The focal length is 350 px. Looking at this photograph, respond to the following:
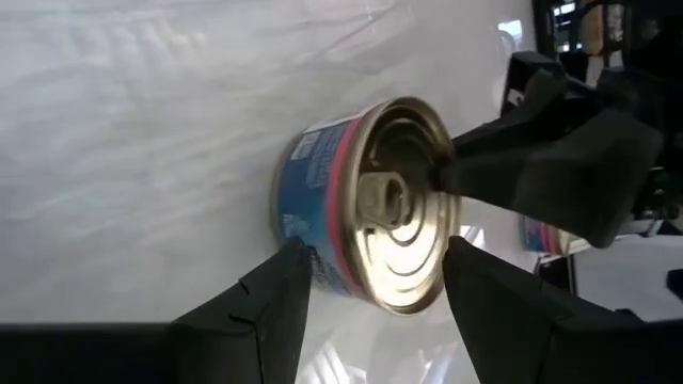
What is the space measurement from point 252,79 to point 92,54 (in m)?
0.05

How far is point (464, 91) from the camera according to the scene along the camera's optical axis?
0.29 meters

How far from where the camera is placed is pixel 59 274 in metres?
0.09

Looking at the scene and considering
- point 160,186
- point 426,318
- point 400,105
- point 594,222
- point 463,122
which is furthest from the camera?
point 463,122

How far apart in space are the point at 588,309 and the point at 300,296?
0.06 metres

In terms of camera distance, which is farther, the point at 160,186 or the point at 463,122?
the point at 463,122

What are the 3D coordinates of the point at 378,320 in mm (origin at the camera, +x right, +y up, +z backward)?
(19, -70, -193)

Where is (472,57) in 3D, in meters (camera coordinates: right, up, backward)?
(0.113, 0.123, -0.305)

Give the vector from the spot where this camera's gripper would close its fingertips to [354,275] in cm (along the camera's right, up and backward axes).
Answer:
(-0.7, -0.8, -0.5)

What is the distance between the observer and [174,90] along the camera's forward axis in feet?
0.36

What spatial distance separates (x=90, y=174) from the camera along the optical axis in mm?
92

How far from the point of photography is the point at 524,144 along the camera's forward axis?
17.4 cm

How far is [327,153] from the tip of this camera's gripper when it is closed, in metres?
0.04

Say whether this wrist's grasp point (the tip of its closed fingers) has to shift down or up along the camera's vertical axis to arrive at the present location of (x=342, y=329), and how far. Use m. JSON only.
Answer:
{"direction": "down", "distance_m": 0.047}

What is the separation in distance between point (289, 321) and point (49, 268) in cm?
6.3

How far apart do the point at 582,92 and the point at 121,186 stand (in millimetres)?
207

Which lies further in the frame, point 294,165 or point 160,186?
point 294,165

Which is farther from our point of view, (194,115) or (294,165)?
(294,165)

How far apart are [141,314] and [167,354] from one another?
79 millimetres

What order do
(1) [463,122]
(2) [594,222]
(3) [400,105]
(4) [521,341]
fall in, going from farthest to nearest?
(1) [463,122] → (2) [594,222] → (3) [400,105] → (4) [521,341]

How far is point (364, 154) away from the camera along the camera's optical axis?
0.401 feet

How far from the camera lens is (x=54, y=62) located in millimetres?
86

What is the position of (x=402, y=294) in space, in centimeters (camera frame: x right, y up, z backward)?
(2.2, -3.7, -13.0)

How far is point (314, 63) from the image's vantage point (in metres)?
0.16

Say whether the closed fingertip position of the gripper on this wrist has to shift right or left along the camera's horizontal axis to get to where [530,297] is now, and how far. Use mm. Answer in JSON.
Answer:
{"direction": "right", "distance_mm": 26}

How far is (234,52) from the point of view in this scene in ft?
0.41

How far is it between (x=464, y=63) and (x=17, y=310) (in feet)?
1.02
